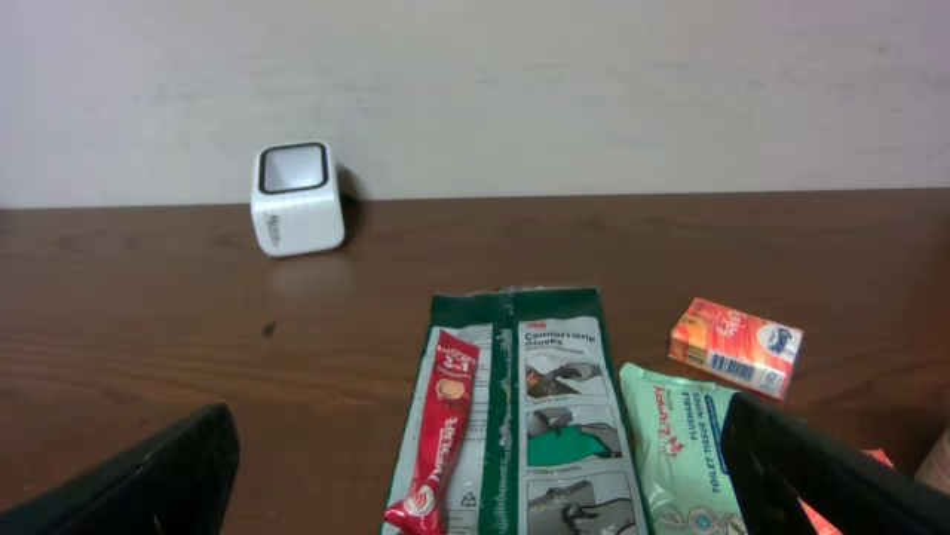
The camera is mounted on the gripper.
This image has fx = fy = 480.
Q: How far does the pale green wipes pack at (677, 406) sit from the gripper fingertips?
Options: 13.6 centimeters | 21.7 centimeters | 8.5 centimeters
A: 21.7 centimeters
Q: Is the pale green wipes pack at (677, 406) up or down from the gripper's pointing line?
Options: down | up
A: down
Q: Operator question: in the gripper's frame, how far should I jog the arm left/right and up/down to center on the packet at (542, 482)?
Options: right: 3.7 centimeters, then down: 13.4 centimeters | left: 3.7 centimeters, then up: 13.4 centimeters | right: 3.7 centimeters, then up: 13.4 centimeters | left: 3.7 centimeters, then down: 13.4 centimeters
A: right: 3.7 centimeters, then down: 13.4 centimeters
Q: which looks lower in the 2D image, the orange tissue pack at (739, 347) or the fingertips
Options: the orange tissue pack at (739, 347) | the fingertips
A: the fingertips
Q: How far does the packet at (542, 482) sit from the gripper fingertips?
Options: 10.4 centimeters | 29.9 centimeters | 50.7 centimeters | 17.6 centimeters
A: 17.6 centimeters
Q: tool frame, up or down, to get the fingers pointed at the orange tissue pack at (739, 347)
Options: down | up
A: down
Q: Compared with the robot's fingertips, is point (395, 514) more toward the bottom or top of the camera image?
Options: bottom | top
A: bottom
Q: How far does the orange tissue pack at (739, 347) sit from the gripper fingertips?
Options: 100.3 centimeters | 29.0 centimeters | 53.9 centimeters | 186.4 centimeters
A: 29.0 centimeters
